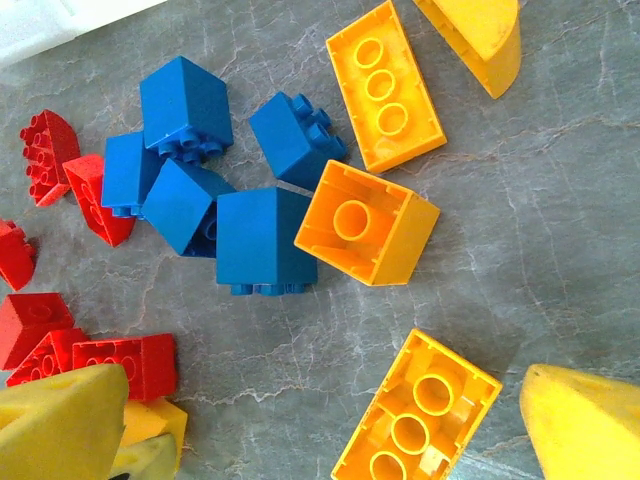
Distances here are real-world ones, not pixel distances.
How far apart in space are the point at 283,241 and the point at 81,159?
155mm

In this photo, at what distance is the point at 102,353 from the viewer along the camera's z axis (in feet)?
0.721

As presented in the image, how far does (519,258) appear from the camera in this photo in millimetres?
138

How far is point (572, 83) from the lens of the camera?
5.31 inches

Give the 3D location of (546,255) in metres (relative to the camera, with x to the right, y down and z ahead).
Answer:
(0.077, 0.006, 0.134)

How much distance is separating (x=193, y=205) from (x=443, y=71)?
0.121 meters

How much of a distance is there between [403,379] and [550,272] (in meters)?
0.064

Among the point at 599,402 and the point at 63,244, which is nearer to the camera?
the point at 599,402

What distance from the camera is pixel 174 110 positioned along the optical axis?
0.615ft

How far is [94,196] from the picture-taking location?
21.7cm

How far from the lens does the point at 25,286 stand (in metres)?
0.303

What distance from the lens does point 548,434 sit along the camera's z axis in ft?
0.276

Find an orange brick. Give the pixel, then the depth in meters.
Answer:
(415, 420), 0.137 meters

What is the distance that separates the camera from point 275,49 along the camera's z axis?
0.202m

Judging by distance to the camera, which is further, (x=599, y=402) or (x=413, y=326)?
(x=413, y=326)

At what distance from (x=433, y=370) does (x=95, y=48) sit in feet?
1.037

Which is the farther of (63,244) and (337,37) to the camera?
(63,244)

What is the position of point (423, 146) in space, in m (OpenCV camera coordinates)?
(0.037, -0.034, 0.147)
